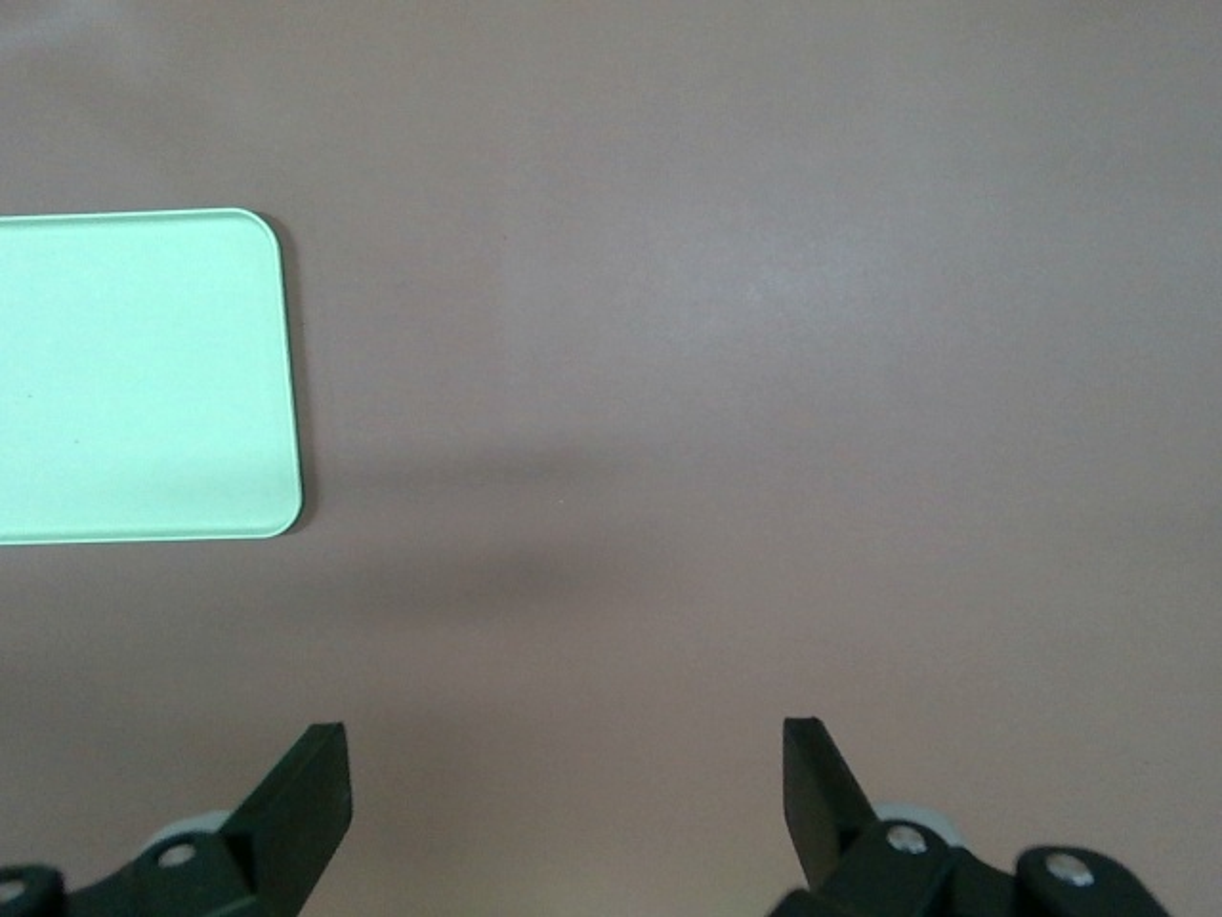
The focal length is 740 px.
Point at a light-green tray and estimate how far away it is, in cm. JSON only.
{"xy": [149, 430], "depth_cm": 61.1}
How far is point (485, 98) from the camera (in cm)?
56.7
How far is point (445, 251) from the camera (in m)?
0.585
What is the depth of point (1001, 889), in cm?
10.0
